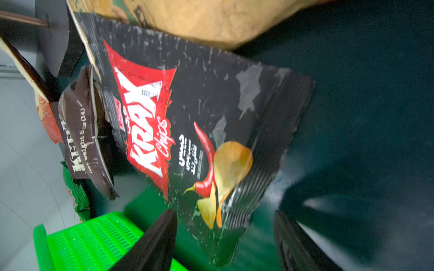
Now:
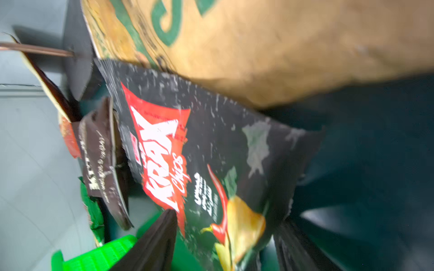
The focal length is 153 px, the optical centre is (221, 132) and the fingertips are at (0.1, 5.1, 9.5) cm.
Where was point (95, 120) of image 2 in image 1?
[75, 89]
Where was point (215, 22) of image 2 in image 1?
out of view
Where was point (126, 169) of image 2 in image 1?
[110, 142]
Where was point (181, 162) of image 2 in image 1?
[166, 126]
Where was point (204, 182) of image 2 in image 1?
[189, 142]
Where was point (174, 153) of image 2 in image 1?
[158, 117]
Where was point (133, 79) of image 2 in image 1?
[116, 36]
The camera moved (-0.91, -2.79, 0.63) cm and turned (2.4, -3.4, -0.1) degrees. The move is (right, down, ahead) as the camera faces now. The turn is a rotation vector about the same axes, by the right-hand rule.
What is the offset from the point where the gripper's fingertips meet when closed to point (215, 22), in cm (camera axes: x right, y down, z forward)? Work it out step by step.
Same point in image 1: out of view, so can't triangulate
Estimated depth ≈ 7.5 cm
Right of the camera ≈ -0.3 cm
Down from the camera ≈ -5.1 cm
From the fingertips = (right, down, depth) - fingertips = (-0.3, -5.1, 7.5) - (0.1, 5.1, 9.5) = (-0.4, -10.2, -2.0) cm
Would the fingertips close on that exact spot? no
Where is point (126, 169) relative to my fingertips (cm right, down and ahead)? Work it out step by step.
Same point in image 1: (110, 142)
Lens distortion: small
Corrected for the turn = (110, 142) rotated by (-2.4, 3.4, 0.1) degrees = (123, 148)
Parallax in y = 148 - 169 = -21 px
Pixels from centre = 148 - 132 = 16 px
Depth = (focal length · move down - pixels from centre · move ahead) / parallax = (153 · (-2.79) - 16 · 0.63) / (-21) = (-426.87 - 10.08) / (-21) = -436.95 / (-21) = 20.8 cm
Right of the camera ≈ -13.1 cm
Down from the camera ≈ 4.9 cm
From the fingertips = (right, down, depth) - fingertips = (-13.1, 4.9, 20.8) - (0.1, 5.1, 9.5) = (-13.2, -0.2, 11.3) cm
Would the fingertips close on that exact spot? no
